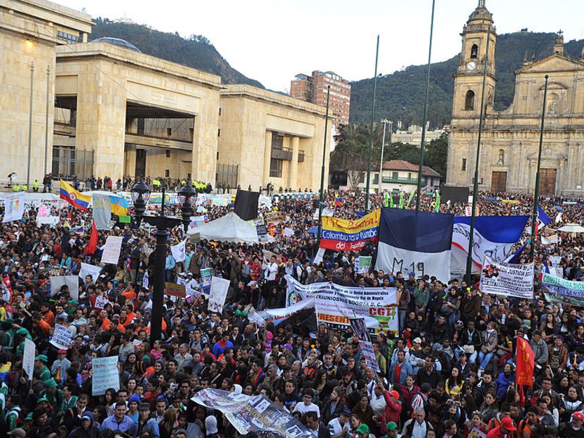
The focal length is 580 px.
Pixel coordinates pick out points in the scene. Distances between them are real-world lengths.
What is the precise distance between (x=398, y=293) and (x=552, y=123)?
6195 cm

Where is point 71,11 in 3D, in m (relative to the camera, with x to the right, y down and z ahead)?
(-20.88, -19.73, 56.00)

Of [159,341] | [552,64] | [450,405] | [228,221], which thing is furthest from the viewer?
[552,64]

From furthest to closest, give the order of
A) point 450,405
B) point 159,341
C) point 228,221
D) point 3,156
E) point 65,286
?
point 3,156 > point 228,221 > point 65,286 > point 159,341 > point 450,405

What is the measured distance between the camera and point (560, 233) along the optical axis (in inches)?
1085

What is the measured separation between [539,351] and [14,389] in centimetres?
816

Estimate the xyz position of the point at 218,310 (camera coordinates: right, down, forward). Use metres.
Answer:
(-1.55, 1.93, 12.34)

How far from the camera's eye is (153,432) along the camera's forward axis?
7.29 meters

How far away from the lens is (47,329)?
422 inches

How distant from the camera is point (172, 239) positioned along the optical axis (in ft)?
66.2

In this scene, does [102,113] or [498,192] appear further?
[498,192]

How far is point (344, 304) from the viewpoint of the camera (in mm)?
10802

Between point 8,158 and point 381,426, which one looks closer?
point 381,426

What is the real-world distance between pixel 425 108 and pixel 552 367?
1134 centimetres

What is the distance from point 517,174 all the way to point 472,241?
57.0 m

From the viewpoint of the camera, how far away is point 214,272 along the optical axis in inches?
647

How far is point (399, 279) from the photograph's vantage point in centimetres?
1324

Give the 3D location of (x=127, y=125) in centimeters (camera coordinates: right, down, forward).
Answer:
(-1521, -874, 5450)

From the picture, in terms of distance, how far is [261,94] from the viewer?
51.4m

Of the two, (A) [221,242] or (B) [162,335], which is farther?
(A) [221,242]

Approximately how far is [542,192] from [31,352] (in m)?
67.0

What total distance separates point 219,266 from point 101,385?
8583mm

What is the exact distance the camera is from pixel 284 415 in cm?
734
